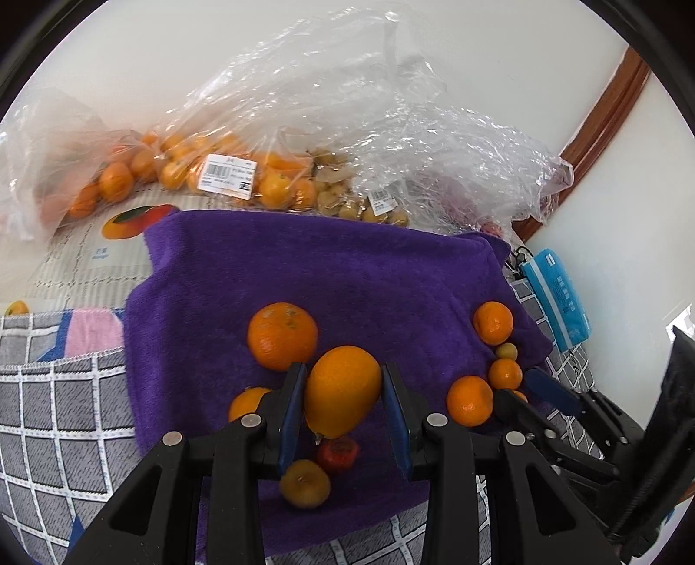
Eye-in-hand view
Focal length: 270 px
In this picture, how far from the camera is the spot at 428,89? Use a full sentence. From the viewpoint of this photo, the spot at 428,89 is 0.227 metres away.
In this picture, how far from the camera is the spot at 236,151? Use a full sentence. From the viewpoint of this photo, the spot at 236,151 is 0.203 metres away.
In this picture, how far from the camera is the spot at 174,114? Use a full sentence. From the viewpoint of this photo, the spot at 174,114 is 0.174 metres away.
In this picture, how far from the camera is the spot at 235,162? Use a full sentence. From the viewpoint of this photo, the spot at 235,162 is 0.204 metres away.
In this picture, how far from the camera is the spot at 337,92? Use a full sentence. From the viewpoint of this photo, the spot at 337,92 is 0.206 metres away.
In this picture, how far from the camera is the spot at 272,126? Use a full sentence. From the viewpoint of this photo, the spot at 272,126 is 0.203 metres away.
